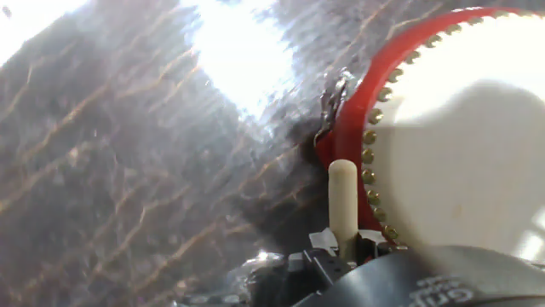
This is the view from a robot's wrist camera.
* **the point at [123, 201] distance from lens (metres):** 0.344
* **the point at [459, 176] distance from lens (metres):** 0.223
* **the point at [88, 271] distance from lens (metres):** 0.351
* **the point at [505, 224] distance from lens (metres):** 0.225
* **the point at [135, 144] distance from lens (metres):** 0.339
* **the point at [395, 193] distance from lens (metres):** 0.226
